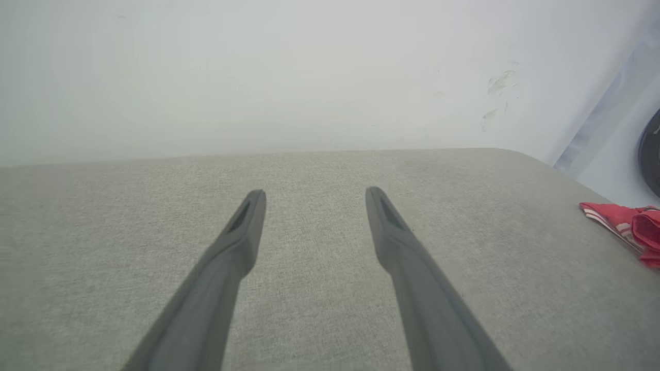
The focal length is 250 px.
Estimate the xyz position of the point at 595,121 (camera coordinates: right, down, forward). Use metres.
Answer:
(0.960, -0.199, 0.858)

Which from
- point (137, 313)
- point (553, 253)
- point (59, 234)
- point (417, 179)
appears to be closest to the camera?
point (137, 313)

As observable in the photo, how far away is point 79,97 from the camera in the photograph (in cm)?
42.1

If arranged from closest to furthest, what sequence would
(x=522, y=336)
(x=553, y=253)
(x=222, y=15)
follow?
(x=522, y=336)
(x=553, y=253)
(x=222, y=15)

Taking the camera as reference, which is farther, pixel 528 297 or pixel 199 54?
pixel 199 54

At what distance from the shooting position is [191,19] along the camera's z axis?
1.349ft

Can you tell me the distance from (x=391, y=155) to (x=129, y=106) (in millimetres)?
484

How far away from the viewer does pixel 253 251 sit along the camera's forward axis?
0.277 ft

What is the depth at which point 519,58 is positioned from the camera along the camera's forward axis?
2.155 ft

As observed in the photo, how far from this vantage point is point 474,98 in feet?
2.244

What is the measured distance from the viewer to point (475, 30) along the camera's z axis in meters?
0.577

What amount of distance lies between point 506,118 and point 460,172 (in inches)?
19.99

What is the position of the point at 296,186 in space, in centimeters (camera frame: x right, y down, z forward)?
(-4.1, 1.3, 32.5)

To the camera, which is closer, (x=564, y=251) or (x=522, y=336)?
(x=522, y=336)

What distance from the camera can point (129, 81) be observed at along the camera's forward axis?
1.417 ft

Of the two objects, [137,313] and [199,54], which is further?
[199,54]

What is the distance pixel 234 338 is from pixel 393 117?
0.584 metres

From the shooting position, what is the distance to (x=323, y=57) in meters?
0.510

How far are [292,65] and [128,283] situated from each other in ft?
1.446

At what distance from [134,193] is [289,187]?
6.91 inches

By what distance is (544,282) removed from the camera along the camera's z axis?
24.4 cm

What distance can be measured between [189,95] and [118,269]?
0.368 meters

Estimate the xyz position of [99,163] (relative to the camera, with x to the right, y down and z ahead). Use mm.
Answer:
(-316, -19, 341)
